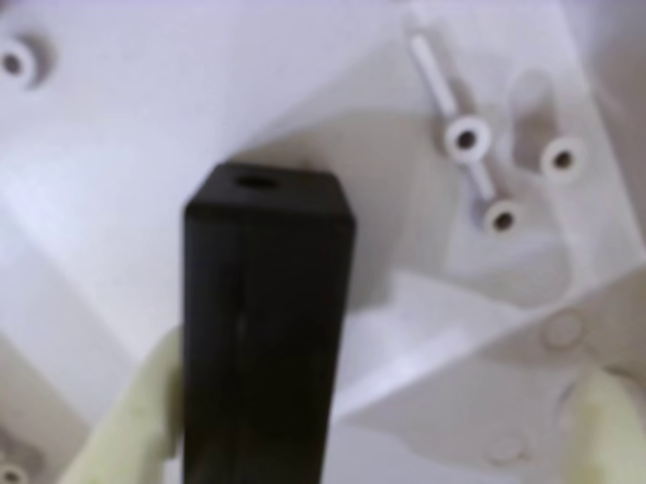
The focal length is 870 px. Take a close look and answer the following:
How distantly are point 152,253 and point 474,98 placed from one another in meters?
0.04

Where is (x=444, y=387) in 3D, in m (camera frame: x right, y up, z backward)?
(0.014, -0.019, -0.105)

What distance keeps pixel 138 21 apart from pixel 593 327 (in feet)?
0.20

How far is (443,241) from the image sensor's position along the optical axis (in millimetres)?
96

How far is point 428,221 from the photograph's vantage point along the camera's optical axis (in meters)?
0.10

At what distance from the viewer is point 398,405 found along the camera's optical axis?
10.7cm

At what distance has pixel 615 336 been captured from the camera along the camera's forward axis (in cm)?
10.1

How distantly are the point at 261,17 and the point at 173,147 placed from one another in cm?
1.7

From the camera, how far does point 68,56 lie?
0.09 meters

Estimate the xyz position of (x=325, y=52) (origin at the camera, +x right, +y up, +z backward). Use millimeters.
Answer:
(0, 18, -87)

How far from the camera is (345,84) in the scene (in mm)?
88

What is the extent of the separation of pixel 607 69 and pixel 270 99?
0.111ft

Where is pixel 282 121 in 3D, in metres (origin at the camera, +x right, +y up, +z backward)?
(-0.004, 0.011, -0.090)

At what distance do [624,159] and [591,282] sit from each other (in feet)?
0.05

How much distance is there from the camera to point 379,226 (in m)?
0.10

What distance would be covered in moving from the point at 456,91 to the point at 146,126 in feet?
0.10

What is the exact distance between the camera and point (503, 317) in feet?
0.33

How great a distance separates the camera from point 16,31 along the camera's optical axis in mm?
85
